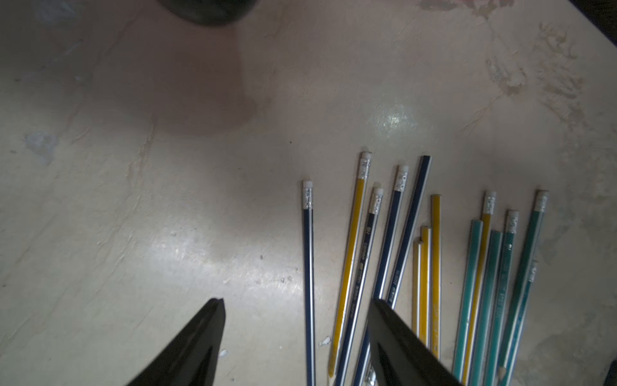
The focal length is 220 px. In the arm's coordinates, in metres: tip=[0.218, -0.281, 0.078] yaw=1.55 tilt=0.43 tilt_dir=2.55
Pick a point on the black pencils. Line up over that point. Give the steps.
Black pencils: pixel (308, 267)
Where the gripper would land: (279, 255)
Offset right in the image ~ 0.021 m
Offset up in the image ~ -0.011 m
Image right, in the arm's axes = (cos(yaw), sin(yaw)) = (cos(1.55), sin(1.55)) = (0.021, 1.000)
Image up, in the arm's axes = (-sin(yaw), cos(yaw)) = (-1.000, 0.021)
Move = offset right * image right + offset up * image up = 0.021 * (0.021, 1.000) + (-0.011) * (-1.000, 0.021) = (0.011, 0.021) m
Goal = tip + move = (0.218, -0.281) + (0.011, 0.021) = (0.229, -0.260) m
Distance to move = sqrt(0.011**2 + 0.021**2) = 0.024 m
Lined up before the move (within 0.02 m)? 0.024 >= 0.02, so no
